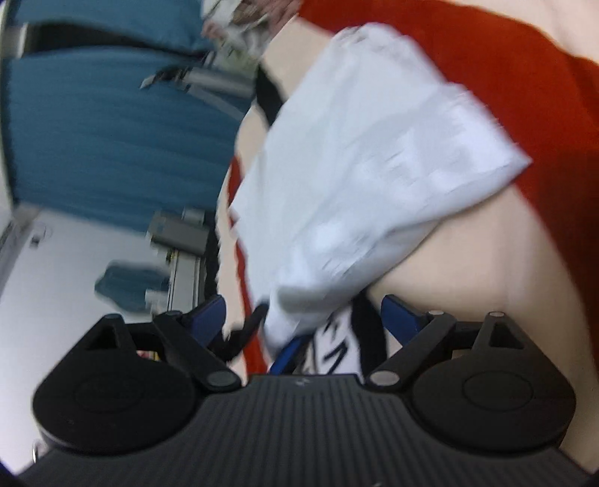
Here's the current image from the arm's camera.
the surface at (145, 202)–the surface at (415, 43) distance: 198.7cm
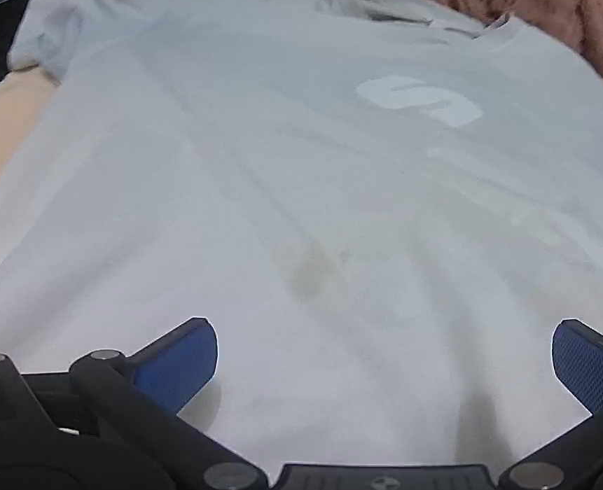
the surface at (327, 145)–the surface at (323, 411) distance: 19.5cm
